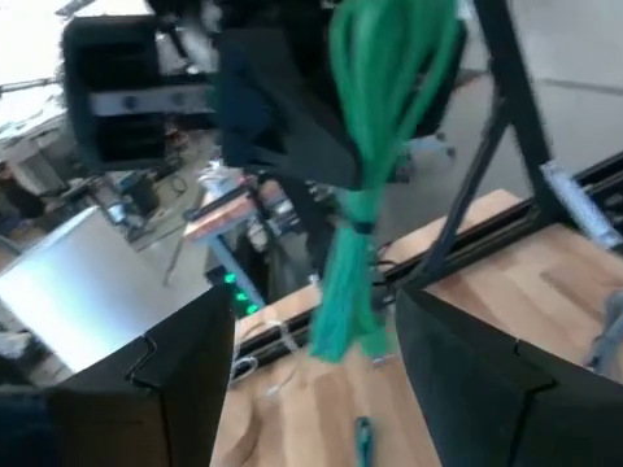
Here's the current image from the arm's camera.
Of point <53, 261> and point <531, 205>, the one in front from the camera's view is point <53, 261>.
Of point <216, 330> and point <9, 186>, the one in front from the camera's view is point <216, 330>.
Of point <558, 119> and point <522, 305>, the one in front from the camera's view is point <522, 305>.
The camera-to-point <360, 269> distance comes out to 163 millimeters.
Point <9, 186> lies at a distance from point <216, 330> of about 5244 millimeters.
